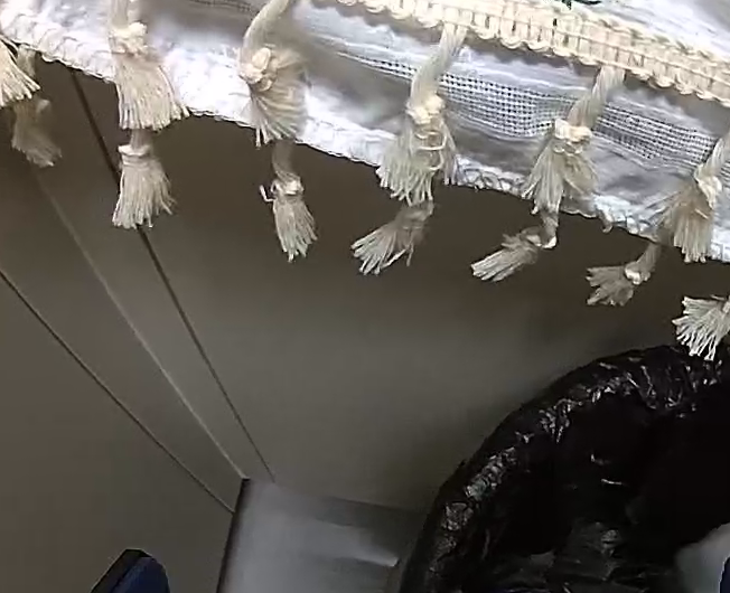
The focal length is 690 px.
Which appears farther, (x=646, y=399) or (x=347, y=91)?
(x=646, y=399)

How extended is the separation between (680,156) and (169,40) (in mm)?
107

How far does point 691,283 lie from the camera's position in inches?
7.51

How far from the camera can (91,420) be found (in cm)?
37.7

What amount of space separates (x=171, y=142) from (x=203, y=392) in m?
0.312

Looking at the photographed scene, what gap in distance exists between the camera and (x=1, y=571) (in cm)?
28.6

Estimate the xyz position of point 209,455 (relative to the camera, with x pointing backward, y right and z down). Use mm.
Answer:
(-643, -152, 151)

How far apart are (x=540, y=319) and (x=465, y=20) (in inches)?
7.88

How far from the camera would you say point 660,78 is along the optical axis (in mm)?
118

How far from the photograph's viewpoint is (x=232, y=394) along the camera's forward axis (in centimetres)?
50.4

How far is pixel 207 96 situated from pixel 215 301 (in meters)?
0.234

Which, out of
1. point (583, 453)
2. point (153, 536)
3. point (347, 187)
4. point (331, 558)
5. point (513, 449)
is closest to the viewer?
point (347, 187)

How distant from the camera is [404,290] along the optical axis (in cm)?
30.3

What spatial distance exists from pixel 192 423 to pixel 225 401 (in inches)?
2.65

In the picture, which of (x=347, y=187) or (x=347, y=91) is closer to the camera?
(x=347, y=91)

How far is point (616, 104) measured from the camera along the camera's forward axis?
12.6 cm

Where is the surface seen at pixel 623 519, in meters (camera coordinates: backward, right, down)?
(-0.445, 0.182, 0.157)

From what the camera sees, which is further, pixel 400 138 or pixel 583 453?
pixel 583 453

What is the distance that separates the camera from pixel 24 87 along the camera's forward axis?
0.127 metres

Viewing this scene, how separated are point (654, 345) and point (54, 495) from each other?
31.8cm

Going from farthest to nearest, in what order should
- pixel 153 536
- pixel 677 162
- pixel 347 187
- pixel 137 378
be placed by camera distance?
pixel 153 536, pixel 137 378, pixel 347 187, pixel 677 162

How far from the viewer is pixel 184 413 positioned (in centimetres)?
54.7

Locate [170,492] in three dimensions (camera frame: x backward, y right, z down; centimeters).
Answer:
(-54.1, -16.4, 15.9)
